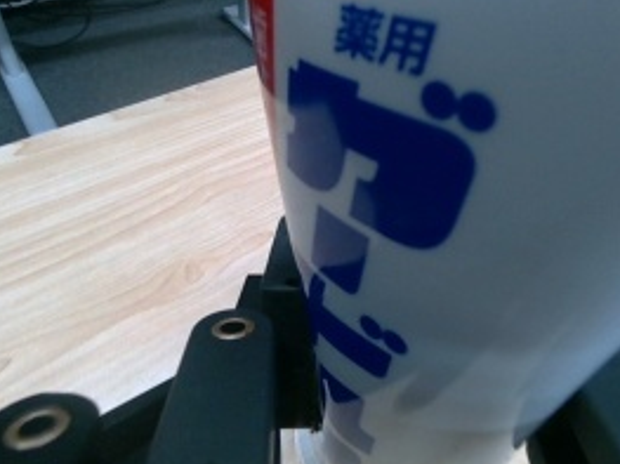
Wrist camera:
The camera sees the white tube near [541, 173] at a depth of 4.0 cm.
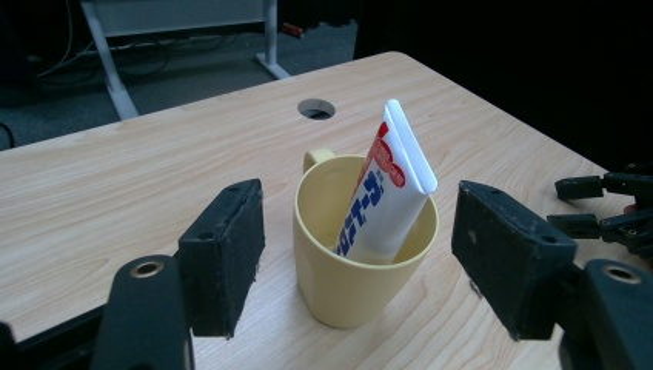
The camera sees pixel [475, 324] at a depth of 26.0 cm.
